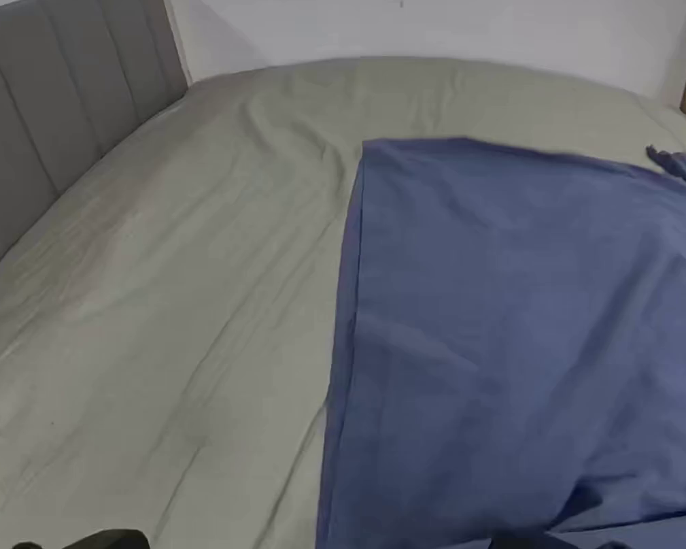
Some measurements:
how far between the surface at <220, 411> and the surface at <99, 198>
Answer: 41.0 cm
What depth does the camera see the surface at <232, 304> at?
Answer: 27.4 cm
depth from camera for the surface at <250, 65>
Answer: 100.3 cm
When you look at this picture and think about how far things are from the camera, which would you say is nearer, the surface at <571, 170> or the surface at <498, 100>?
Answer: The surface at <571, 170>
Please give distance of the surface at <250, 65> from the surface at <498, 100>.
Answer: 70.3 cm
